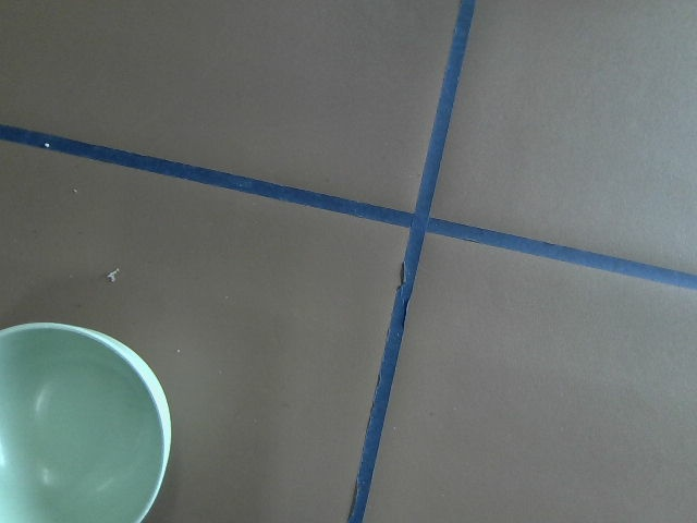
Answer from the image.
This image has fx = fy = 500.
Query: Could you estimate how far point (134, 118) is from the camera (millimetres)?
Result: 331 mm, roughly.
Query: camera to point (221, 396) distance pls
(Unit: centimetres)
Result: 33.5 cm.
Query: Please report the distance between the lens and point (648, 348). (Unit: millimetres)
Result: Approximately 343 mm.
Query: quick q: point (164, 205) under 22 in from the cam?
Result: Yep.
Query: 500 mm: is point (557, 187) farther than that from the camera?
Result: Nope.
